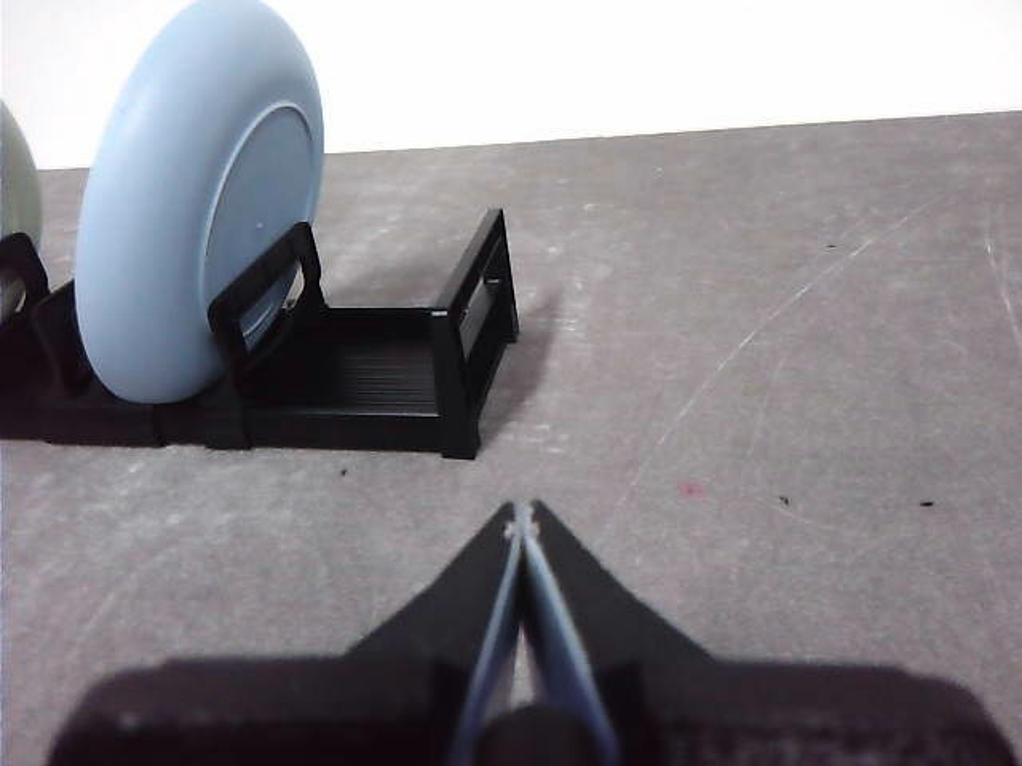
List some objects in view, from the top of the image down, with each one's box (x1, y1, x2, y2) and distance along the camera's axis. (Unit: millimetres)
1. light blue plate: [75, 0, 323, 404]; 282 mm
2. black dish rack: [0, 209, 519, 460]; 387 mm

